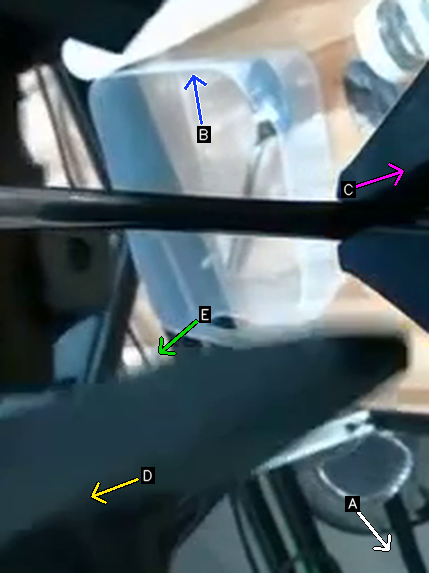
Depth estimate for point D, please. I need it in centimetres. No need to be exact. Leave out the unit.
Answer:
7
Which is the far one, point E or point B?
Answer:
point E
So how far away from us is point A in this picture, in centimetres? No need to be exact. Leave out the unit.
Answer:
200
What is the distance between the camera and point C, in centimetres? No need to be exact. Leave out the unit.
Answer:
8
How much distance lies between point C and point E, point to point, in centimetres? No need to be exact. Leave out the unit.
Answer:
65
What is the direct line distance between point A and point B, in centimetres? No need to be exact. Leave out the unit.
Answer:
176
